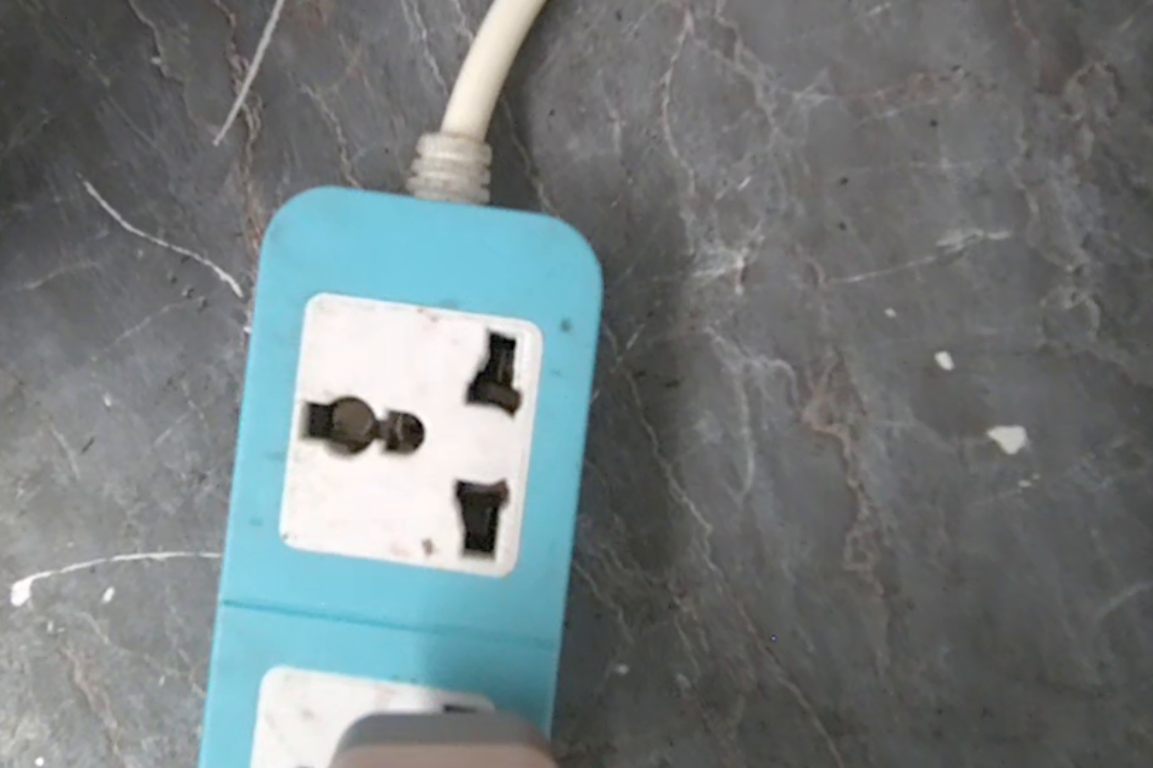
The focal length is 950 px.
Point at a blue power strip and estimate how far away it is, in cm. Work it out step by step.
Location: (436, 308)
Opposite edges: (220, 591), (560, 632)
Size in the image = √((560 - 220)² + (632 - 591)²) = 342 px
True size ≈ 4.7 cm
Distance from the camera = focal length × true size / size in the image = 950 × 4.7 / 342 = 13.1 cm
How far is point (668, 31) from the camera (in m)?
0.162
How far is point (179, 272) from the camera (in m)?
0.163
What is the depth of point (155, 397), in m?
0.163
